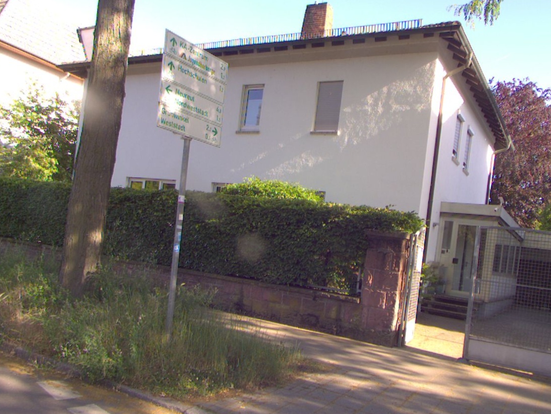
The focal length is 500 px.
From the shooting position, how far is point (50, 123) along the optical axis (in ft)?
71.5

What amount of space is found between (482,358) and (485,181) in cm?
1488

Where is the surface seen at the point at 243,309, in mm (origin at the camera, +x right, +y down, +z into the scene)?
(-587, 1843, 9194)

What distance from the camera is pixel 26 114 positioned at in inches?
838

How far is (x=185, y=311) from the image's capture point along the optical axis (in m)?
6.53

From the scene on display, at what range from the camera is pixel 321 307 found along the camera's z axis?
831cm

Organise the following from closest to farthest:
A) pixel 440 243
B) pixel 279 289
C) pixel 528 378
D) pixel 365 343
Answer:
pixel 528 378 < pixel 365 343 < pixel 279 289 < pixel 440 243

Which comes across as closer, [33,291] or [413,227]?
[33,291]

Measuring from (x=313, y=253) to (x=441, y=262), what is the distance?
704 centimetres

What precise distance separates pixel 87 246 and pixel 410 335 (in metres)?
5.30

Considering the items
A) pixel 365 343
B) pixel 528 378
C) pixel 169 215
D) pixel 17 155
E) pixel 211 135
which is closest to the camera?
pixel 211 135

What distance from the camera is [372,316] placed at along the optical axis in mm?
7818

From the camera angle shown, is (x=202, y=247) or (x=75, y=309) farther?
(x=202, y=247)

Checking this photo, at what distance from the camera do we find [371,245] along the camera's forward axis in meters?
7.96

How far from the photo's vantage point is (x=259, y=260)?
9.47m

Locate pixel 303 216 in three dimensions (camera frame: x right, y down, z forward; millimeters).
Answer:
(495, 173, 8753)

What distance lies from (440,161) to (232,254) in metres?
7.48

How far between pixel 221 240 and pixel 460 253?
956cm

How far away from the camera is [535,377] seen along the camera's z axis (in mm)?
6703

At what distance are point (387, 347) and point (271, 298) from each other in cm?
231

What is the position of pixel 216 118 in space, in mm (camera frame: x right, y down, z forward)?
(-703, -1015, 6149)

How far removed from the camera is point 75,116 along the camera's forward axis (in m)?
23.4

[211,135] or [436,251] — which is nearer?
[211,135]
